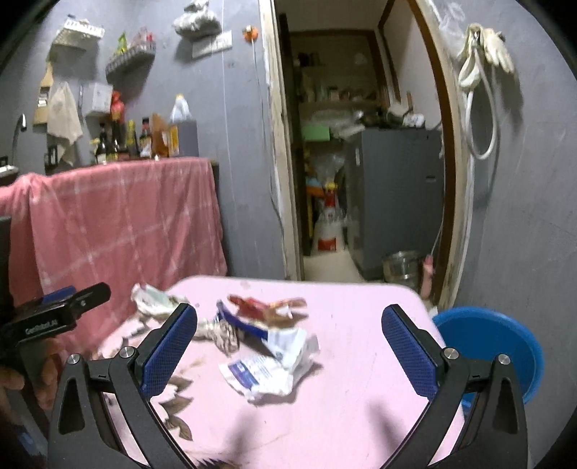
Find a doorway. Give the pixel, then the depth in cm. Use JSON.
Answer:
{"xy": [361, 144], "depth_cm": 99.9}

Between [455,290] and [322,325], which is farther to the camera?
[455,290]

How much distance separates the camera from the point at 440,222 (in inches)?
41.15

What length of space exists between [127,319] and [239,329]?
24.0cm

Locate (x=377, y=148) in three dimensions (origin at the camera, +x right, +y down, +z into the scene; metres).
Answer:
(0.457, -0.459, 0.979)

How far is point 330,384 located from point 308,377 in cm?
2.5

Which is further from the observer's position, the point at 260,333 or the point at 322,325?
the point at 322,325

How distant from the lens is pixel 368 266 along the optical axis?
119.6 cm

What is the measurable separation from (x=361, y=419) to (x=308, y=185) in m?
1.531

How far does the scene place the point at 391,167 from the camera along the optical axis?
1.002m

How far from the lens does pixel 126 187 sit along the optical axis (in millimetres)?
332

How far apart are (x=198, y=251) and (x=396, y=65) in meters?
1.986

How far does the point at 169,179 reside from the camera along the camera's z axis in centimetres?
46.3

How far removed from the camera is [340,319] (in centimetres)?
28.0

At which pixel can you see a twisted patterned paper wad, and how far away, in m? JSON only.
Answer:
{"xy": [224, 334], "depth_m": 0.249}

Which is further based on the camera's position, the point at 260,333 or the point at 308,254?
the point at 308,254

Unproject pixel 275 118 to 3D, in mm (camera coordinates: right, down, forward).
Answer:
(-36, -417, 677)

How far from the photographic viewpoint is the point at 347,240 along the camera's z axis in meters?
1.657

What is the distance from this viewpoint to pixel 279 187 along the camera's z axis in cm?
75.5

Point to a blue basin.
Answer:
(494, 343)

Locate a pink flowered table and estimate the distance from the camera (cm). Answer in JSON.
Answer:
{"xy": [361, 361], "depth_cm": 20.4}

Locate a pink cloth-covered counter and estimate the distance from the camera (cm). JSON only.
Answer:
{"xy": [115, 217], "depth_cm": 30.7}

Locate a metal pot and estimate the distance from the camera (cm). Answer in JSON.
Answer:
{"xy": [402, 265], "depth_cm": 93.8}
